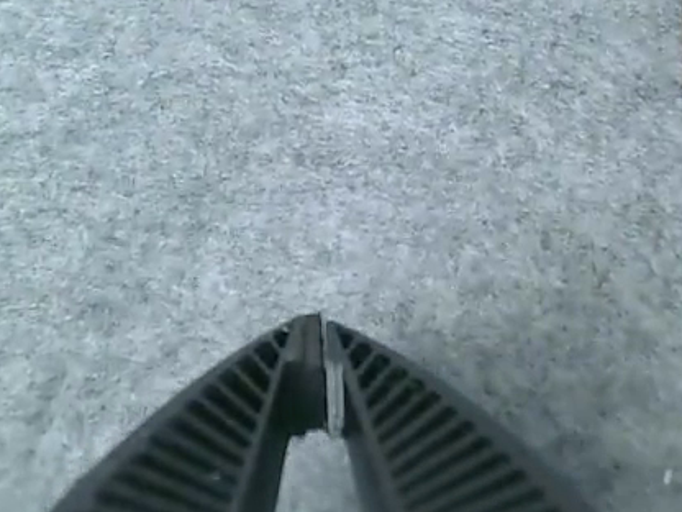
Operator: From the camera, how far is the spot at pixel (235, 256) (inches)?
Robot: 7.9 inches
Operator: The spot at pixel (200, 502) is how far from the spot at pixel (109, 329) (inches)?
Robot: 4.3 inches
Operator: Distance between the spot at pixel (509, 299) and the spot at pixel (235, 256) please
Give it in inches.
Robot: 2.9 inches
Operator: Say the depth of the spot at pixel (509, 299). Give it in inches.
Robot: 7.8 inches
